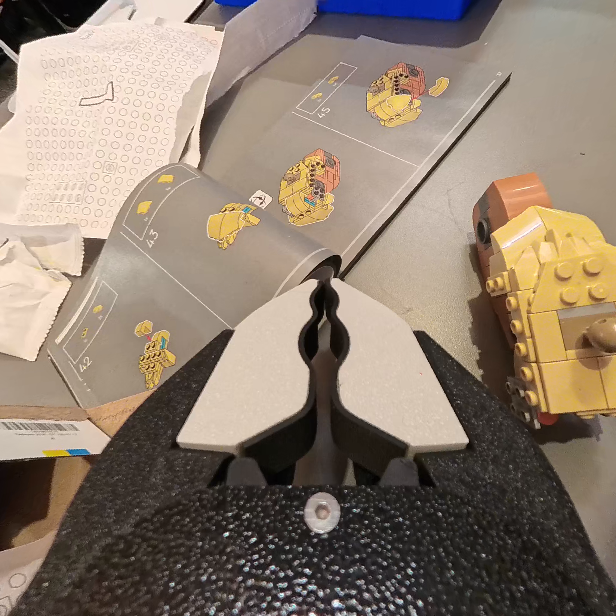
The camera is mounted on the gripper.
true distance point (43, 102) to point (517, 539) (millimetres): 384
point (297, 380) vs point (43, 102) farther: point (43, 102)
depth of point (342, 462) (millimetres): 142
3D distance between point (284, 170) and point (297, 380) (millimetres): 180
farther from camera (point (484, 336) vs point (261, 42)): point (261, 42)
